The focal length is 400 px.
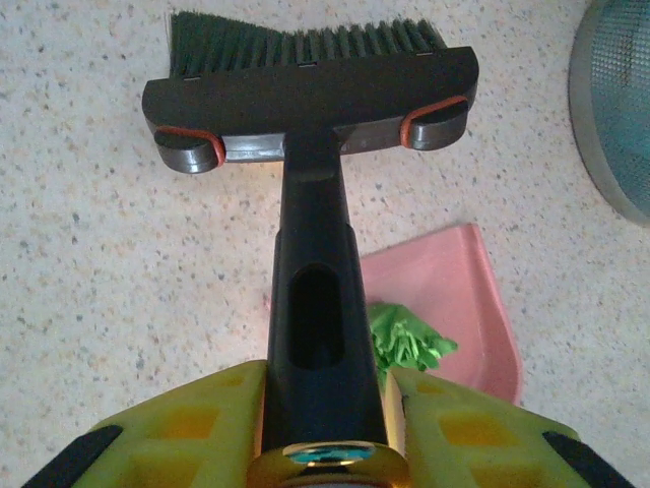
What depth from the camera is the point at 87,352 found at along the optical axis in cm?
20.4

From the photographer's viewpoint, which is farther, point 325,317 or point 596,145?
point 596,145

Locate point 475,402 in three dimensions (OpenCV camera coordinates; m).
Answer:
(0.028, 0.029, 0.072)

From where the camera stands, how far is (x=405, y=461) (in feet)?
0.228

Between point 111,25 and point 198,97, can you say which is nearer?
point 198,97

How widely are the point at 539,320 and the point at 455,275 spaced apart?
82mm

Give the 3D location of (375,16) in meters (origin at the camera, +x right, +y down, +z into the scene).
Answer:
(0.031, -0.141, 0.245)

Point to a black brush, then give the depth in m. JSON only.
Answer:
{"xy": [315, 305], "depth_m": 0.095}

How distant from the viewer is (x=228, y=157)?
160 mm

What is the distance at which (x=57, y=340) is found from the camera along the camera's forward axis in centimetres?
20.0

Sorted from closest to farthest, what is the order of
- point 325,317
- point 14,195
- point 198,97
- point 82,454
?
point 82,454, point 325,317, point 198,97, point 14,195

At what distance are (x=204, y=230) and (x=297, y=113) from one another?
3.81 inches

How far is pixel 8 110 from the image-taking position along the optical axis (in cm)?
19.1

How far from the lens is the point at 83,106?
7.88 inches

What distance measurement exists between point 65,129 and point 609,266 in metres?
0.380

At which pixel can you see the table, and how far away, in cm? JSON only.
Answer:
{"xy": [102, 254], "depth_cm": 20.5}

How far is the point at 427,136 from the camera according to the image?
0.505 ft

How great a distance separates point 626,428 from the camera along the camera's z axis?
1.046 feet

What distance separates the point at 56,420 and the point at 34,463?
2.3 cm
